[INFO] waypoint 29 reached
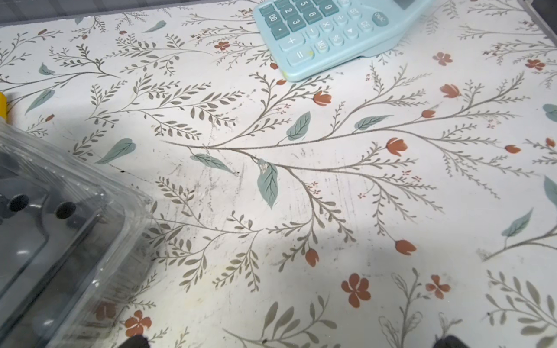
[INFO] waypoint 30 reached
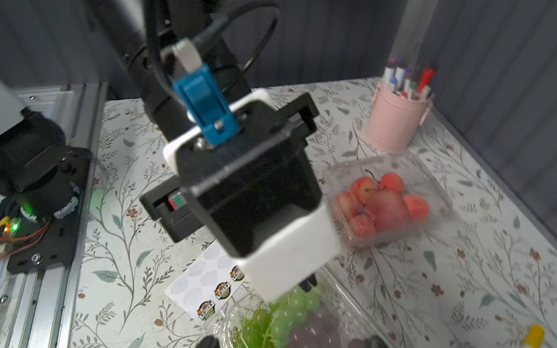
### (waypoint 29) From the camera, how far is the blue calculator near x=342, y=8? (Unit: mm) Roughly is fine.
It's roughly 287 mm from the lens.

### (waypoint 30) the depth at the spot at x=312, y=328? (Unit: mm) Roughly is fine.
I'd say 309 mm.

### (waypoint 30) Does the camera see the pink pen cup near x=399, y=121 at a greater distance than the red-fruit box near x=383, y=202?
Yep.

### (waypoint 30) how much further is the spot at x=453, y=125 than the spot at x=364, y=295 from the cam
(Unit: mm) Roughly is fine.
by 295 mm

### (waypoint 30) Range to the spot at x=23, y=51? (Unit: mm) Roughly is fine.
603 mm.

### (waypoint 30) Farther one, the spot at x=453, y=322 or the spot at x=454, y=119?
The spot at x=454, y=119.

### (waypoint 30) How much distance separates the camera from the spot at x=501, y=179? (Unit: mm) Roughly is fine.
The depth is 580 mm.

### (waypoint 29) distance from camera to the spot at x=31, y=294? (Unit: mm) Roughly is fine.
118 mm from the camera.

